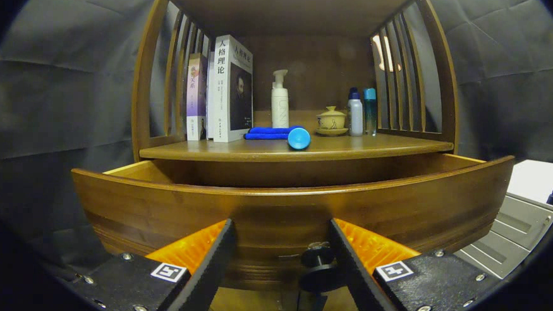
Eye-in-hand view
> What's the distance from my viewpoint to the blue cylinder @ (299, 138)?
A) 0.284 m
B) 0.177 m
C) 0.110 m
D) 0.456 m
A
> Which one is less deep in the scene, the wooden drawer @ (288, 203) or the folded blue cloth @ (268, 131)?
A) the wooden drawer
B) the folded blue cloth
A
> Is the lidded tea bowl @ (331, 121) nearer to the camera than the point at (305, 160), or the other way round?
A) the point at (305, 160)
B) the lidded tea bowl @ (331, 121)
A
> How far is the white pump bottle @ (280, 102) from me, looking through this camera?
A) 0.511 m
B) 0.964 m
A
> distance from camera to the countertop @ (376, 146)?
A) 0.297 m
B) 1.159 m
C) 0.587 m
A
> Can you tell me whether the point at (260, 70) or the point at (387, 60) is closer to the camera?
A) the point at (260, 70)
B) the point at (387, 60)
B
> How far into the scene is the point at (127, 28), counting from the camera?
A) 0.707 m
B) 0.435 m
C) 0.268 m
A
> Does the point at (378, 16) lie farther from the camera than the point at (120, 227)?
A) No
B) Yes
B
